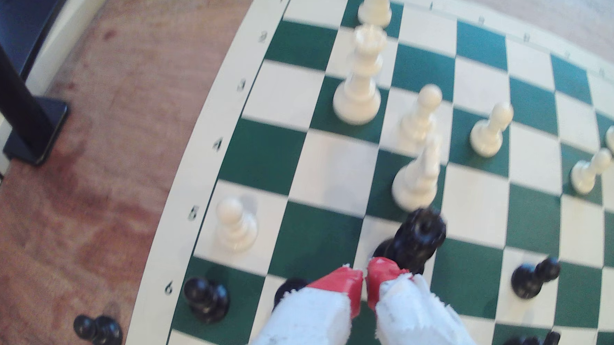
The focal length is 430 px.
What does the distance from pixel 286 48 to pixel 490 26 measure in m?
0.141

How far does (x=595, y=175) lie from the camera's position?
19.4 centimetres

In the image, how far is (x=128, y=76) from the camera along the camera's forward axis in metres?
0.233

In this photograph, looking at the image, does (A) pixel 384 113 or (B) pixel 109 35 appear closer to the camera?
(A) pixel 384 113

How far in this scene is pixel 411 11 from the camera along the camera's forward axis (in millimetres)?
255

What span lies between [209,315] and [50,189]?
0.123m

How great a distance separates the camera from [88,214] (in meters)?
0.196

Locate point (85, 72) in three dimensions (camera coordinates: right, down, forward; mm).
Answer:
(-147, -68, 236)

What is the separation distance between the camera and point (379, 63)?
0.621ft

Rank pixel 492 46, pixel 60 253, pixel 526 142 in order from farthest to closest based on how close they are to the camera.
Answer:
1. pixel 492 46
2. pixel 526 142
3. pixel 60 253

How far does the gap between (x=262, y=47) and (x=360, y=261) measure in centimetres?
13.4

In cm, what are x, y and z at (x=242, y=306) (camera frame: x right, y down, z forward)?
(-2.9, 5.8, 17.8)

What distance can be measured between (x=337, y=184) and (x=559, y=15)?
247mm

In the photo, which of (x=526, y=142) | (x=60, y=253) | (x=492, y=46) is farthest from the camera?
(x=492, y=46)

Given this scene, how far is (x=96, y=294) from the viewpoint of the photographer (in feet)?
0.581

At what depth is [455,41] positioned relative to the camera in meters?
0.245

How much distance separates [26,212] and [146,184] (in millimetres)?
88

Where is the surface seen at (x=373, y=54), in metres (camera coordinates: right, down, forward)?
(0.028, -0.052, 0.179)

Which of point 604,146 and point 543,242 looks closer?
point 543,242

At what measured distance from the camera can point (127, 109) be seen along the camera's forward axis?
223mm

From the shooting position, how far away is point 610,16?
0.287 meters

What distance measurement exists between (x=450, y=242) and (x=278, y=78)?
0.411 feet

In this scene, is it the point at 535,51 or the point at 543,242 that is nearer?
the point at 543,242
